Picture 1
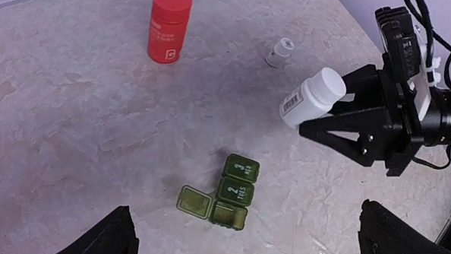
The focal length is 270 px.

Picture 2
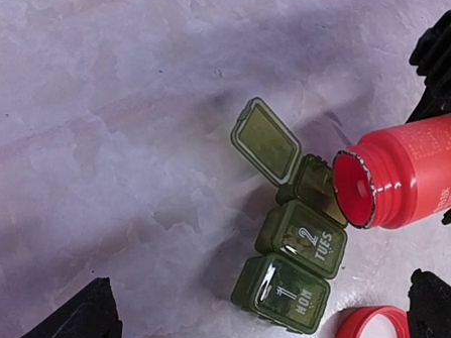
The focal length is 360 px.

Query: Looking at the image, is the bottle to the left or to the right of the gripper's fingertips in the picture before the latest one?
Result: right
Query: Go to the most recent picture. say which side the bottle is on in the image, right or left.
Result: right
